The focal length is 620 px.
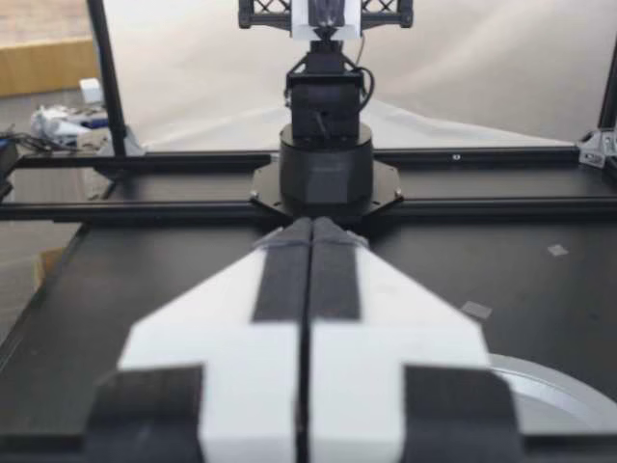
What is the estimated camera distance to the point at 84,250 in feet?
2.512

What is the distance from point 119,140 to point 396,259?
0.521 meters

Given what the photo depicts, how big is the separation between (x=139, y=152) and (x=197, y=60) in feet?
0.601

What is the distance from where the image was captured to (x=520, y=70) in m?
1.015

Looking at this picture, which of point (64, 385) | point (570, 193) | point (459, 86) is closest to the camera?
point (64, 385)

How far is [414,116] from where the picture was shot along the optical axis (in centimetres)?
111.0

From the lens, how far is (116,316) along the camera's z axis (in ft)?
2.086

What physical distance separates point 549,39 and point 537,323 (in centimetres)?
55.7

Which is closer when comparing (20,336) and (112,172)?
(20,336)

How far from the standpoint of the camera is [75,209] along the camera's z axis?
82.8 centimetres

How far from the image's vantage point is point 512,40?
1.001m

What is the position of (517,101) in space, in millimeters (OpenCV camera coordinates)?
(358, -235, 1039)

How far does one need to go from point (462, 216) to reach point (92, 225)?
495 mm

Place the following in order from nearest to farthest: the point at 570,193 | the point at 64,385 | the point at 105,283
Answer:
1. the point at 64,385
2. the point at 105,283
3. the point at 570,193

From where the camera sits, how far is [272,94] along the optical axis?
1060mm

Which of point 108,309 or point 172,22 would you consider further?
point 172,22

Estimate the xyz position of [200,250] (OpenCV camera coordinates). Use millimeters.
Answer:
(-130, 12, 754)

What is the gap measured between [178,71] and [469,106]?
505 millimetres

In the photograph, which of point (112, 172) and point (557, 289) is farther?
point (112, 172)

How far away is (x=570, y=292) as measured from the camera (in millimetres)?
653

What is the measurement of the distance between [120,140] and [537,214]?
0.644 metres

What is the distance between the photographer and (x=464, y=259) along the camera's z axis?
72.0cm

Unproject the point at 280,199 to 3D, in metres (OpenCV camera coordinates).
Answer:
(-0.033, -0.053, 0.787)
